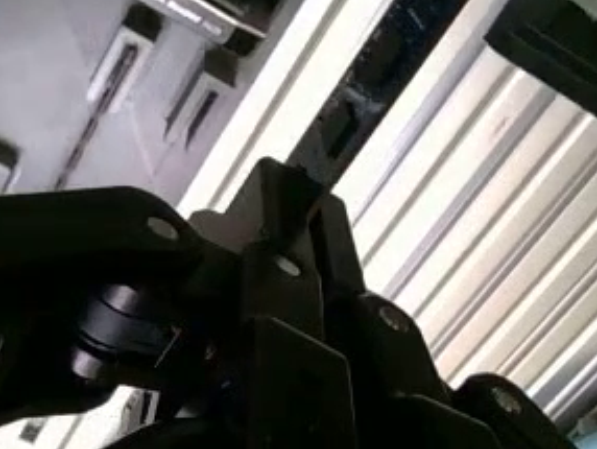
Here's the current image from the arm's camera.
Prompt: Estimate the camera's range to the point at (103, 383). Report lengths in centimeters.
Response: around 10.3 cm

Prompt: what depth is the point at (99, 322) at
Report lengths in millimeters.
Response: around 102 mm

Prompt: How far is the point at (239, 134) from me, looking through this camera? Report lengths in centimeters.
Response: around 36.5 cm

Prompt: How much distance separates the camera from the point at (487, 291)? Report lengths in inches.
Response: around 16.2 in

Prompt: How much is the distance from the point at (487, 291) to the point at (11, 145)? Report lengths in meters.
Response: around 0.235 m

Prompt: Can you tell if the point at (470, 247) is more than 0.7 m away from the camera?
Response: no

